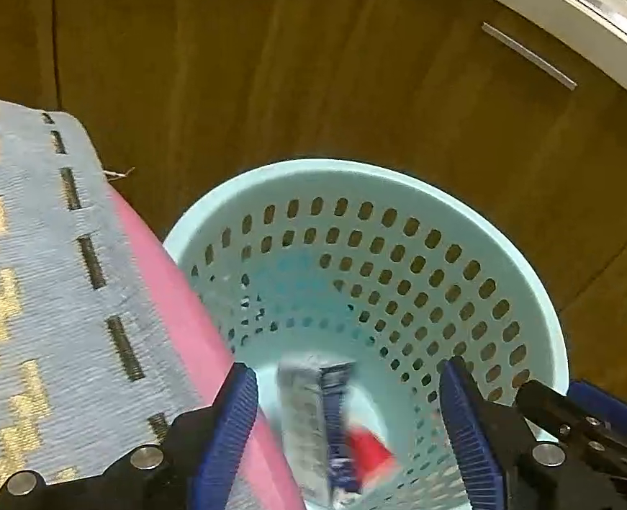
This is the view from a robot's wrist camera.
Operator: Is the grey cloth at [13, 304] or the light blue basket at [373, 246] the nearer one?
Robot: The grey cloth
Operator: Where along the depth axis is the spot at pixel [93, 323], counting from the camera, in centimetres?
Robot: 14.3 cm
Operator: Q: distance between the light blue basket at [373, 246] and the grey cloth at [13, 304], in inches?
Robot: 11.6 in
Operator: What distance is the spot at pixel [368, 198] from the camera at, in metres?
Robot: 0.351 m
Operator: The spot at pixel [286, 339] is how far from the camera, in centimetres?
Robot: 45.5 cm
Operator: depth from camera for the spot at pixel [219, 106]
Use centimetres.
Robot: 57.6 cm
